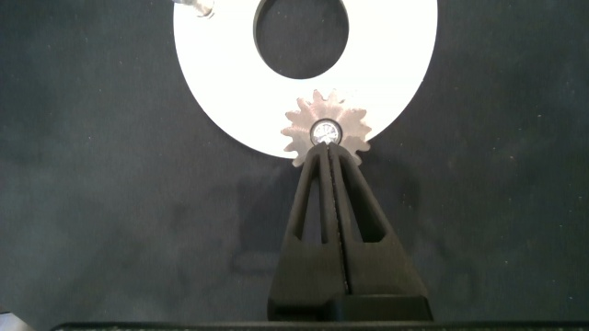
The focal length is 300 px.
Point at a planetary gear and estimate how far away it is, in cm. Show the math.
Location: (326, 134)
Edges: (283, 128), (367, 126)
Size in pixels = √((367 − 283)² + (128 − 126)²) = 84 px
Real size ≈ 3.9 cm
Distance = focal length × real size / size in pixels = 300 × 3.9 / 84 = 13.9 cm
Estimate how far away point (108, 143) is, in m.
0.19
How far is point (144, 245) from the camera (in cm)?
20.0
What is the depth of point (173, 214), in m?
0.19
